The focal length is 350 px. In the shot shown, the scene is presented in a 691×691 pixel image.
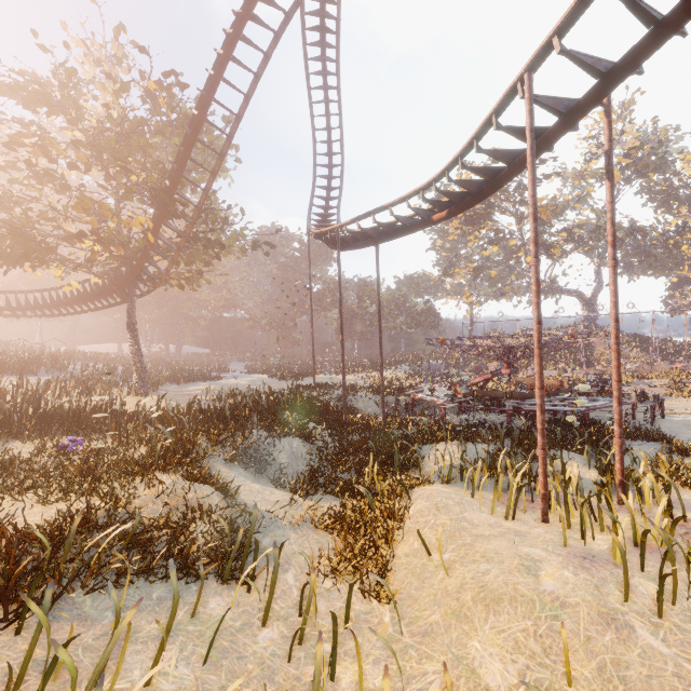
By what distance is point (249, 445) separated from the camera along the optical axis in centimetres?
1117

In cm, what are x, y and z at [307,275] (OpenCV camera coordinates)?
(-835, -1518, 7531)

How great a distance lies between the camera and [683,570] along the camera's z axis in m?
5.18

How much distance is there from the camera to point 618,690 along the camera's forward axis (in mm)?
3602

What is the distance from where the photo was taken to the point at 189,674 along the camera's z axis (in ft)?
12.8

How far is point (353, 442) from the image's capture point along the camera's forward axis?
1505 cm

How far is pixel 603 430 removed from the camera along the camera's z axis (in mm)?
14312

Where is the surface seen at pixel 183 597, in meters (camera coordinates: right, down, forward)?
(-2.38, 3.70, 5.07)

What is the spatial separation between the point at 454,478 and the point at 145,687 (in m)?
8.01

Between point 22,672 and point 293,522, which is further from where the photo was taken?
point 293,522

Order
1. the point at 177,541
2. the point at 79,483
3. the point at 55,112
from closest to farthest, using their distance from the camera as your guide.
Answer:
the point at 177,541, the point at 79,483, the point at 55,112

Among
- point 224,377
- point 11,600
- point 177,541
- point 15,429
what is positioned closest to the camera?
point 11,600

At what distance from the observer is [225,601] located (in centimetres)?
521

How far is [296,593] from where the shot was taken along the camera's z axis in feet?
18.9

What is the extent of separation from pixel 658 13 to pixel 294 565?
11797 mm

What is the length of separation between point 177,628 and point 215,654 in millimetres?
624

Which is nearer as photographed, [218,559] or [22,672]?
[22,672]

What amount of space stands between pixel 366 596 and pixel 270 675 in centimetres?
206

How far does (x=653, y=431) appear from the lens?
1345 centimetres

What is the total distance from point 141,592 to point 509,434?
13853mm

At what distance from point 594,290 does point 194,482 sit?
57470mm

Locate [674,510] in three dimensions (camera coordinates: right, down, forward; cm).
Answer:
(676, 338, 710)

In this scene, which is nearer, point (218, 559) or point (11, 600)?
point (11, 600)
